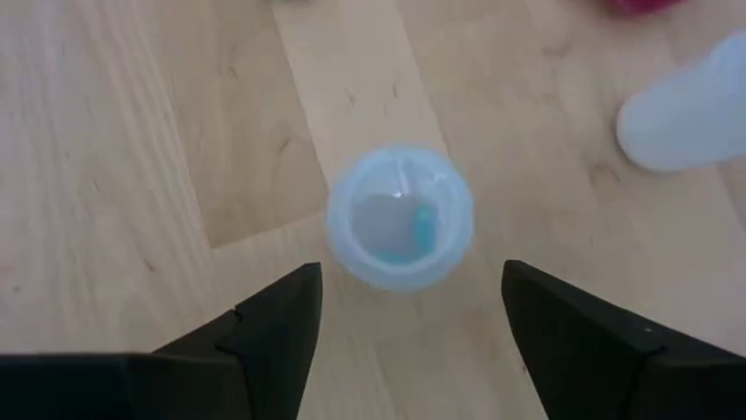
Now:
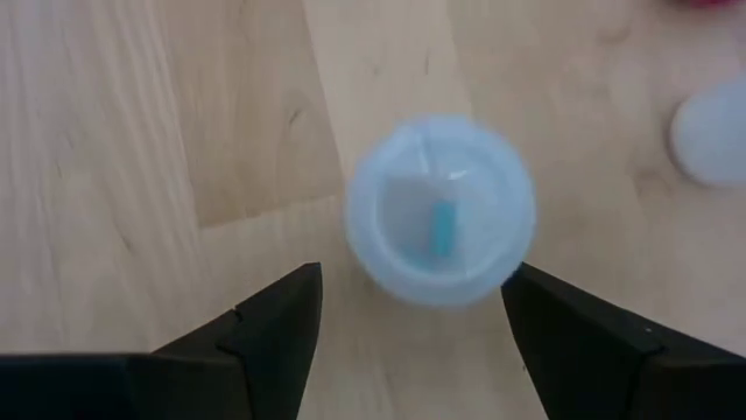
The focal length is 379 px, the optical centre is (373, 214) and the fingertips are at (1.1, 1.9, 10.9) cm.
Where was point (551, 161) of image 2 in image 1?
[512, 164]
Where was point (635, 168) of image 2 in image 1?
[589, 163]
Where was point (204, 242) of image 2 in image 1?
[216, 260]
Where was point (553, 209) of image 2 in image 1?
[517, 206]
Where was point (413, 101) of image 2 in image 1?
[386, 123]
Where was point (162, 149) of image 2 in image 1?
[174, 184]
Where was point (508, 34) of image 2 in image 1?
[465, 56]
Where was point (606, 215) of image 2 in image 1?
[565, 207]
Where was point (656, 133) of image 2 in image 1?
[605, 130]
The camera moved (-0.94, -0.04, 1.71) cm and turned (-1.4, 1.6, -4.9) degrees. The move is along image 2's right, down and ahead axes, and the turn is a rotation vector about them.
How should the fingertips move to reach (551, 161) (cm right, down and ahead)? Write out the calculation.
In image 1: (512, 164)
Lens distortion: small
Without the rotation = (512, 164) rotated by (1.4, -1.6, 4.9) degrees = (505, 167)
Parallax in x = 505 - 551 = -46 px
Pixels from centre = 505 - 373 = 132 px
Depth = (focal length * move right - pixels from centre * move ahead) / parallax = (379 * (-0.94) - 132 * 1.71) / (-46) = (-356.26 - 225.72) / (-46) = -581.98 / (-46) = 12.7 cm
Right of the camera = (x - centre x) * depth / focal length = (551 - 373) * 12.7 / 379 = 6.0 cm
Down from the camera = (y - centre y) * depth / focal length = (161 - 214) * 12.7 / 379 = -1.8 cm
Offset = (right, down, depth) - fingertips = (6.0, -1.8, 12.7) - (1.1, 1.9, 10.9) = (4.9, -3.7, 1.8) cm
Between the fingers? no
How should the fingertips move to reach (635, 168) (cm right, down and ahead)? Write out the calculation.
In image 1: (589, 163)
Lens distortion: small
Without the rotation = (589, 163) rotated by (1.4, -1.6, 4.9) degrees = (580, 172)
Parallax in x = 580 - 635 = -55 px
Pixels from centre = 580 - 373 = 207 px
Depth = (focal length * move right - pixels from centre * move ahead) / parallax = (379 * (-0.94) - 207 * 1.71) / (-55) = (-356.26 - 353.97) / (-55) = -710.23 / (-55) = 12.9 cm
Right of the camera = (x - centre x) * depth / focal length = (635 - 373) * 12.9 / 379 = 8.9 cm
Down from the camera = (y - centre y) * depth / focal length = (168 - 214) * 12.9 / 379 = -1.6 cm
Offset = (right, down, depth) - fingertips = (8.9, -1.6, 12.9) - (1.1, 1.9, 10.9) = (7.8, -3.5, 2.0) cm
Between the fingers? no
